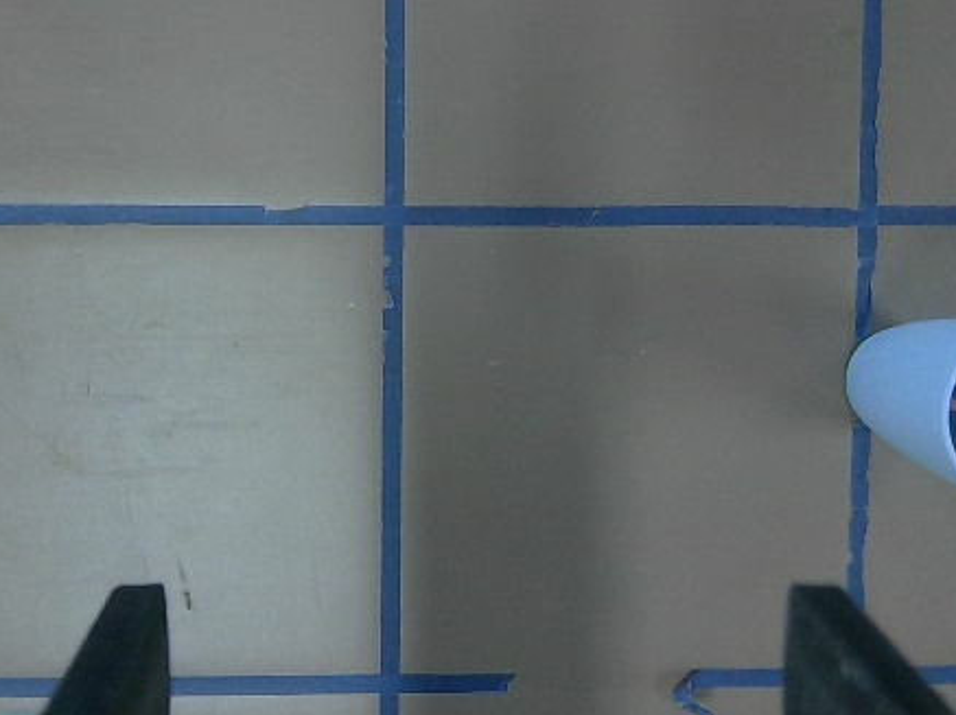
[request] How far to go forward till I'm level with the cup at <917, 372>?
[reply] 27.6 centimeters
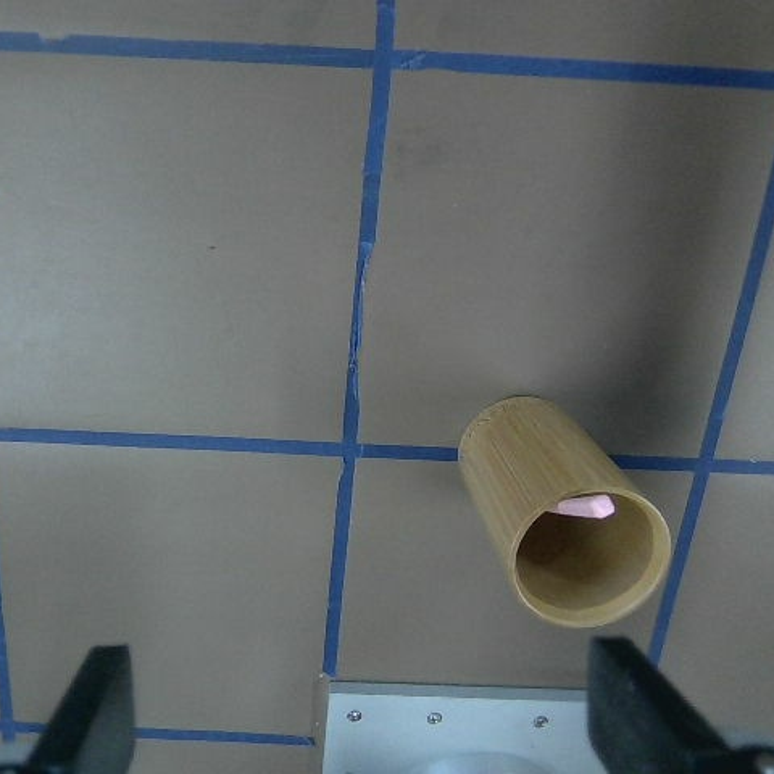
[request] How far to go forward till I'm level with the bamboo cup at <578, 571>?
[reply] 25.5 centimeters
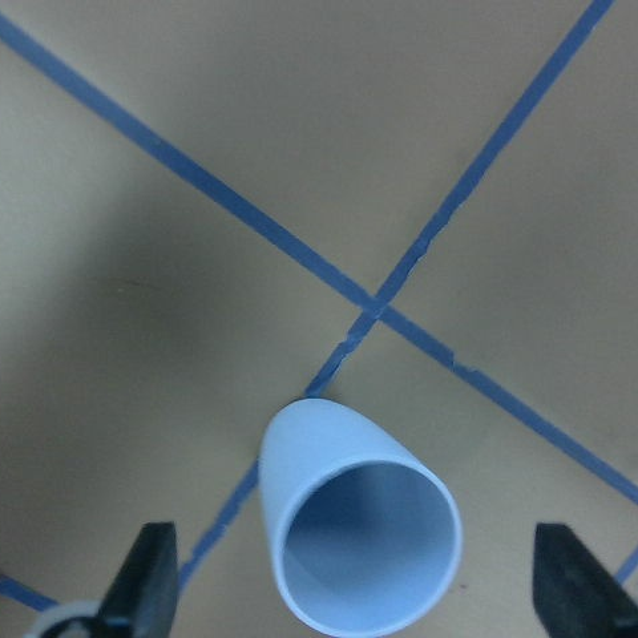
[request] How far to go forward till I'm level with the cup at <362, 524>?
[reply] 14.6 centimeters
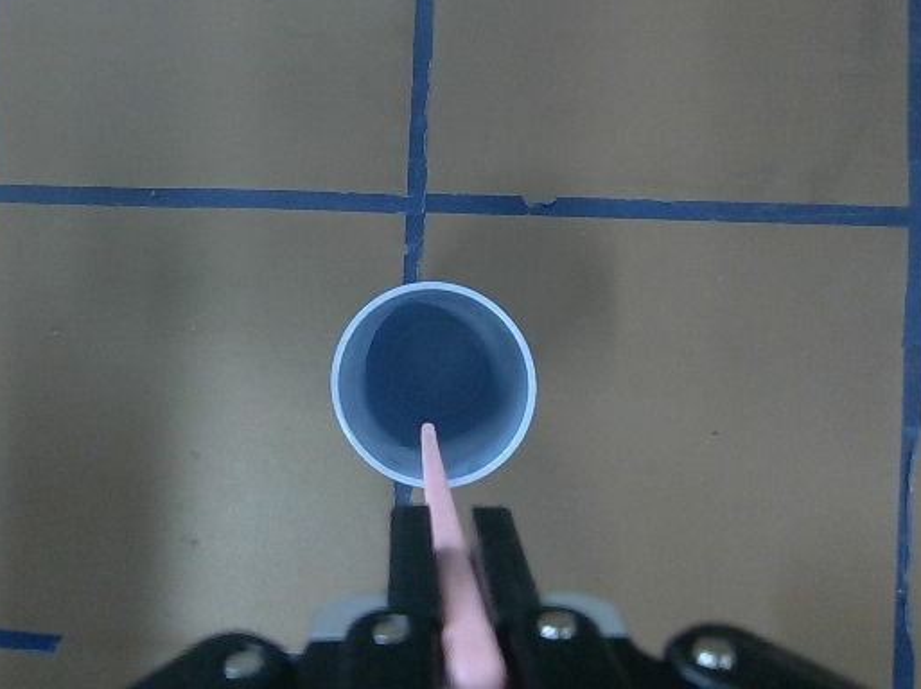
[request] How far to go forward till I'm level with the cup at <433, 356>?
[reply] 26.1 centimeters
